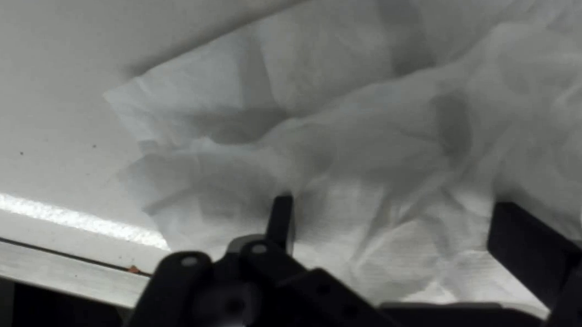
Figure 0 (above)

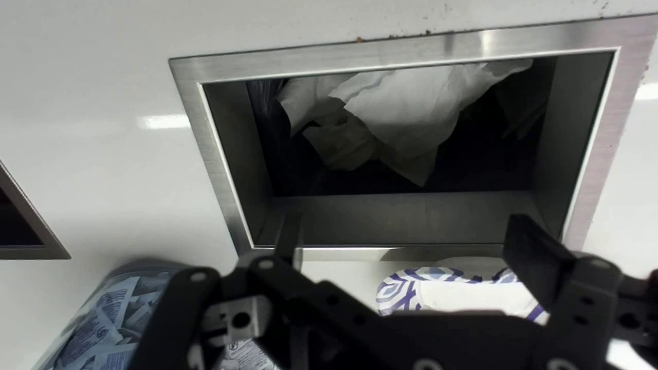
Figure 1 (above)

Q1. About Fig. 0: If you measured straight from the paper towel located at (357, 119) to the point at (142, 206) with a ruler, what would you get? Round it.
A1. The point at (142, 206) lies at a distance from the paper towel located at (357, 119) of about 0.09 metres.

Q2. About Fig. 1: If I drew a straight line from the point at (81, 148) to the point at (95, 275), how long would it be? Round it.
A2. In the real scene, the point at (81, 148) and the point at (95, 275) are separated by 0.17 metres, point to point.

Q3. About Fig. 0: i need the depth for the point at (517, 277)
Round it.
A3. The image puts the point at (517, 277) at a depth of 0.13 metres.

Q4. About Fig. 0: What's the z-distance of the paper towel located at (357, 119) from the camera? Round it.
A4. By my estimate, the paper towel located at (357, 119) is 0.15 metres from the camera.

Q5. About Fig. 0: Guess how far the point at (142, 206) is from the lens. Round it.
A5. The camera is separated from the point at (142, 206) by 0.17 metres.

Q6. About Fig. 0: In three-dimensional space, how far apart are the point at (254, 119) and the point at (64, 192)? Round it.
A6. Measured point to point, the point at (254, 119) and the point at (64, 192) are 0.09 metres apart.

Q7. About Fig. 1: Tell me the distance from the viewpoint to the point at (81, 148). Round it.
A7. The depth of the point at (81, 148) is 0.31 metres.

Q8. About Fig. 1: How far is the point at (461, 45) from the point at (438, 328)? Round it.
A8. The real-world distance between the point at (461, 45) and the point at (438, 328) is approximately 0.18 metres.

